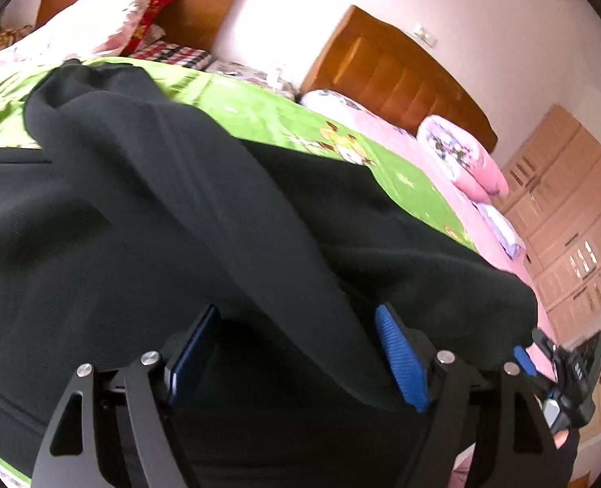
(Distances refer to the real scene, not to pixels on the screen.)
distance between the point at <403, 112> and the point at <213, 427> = 1.754 metres
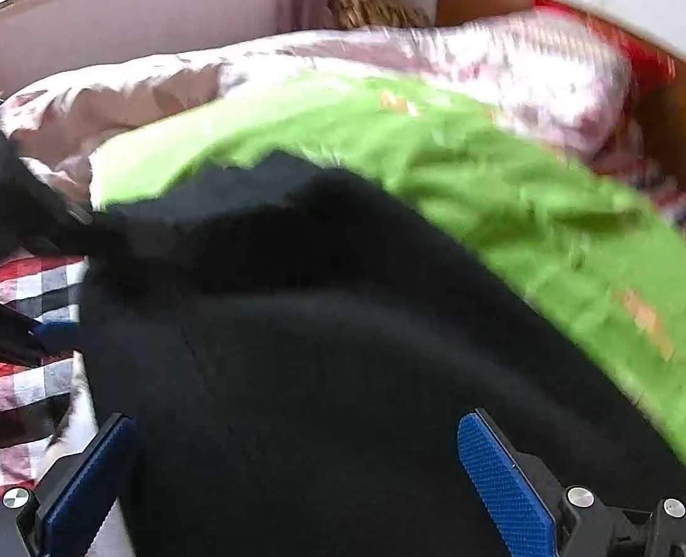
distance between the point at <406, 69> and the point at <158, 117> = 0.801 metres
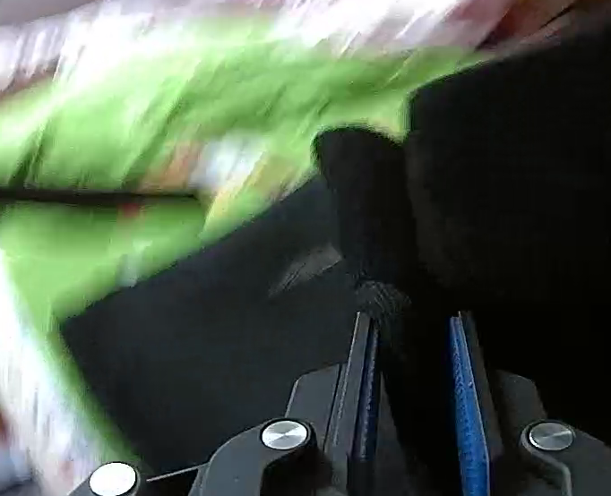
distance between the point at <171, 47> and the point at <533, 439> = 0.741 metres
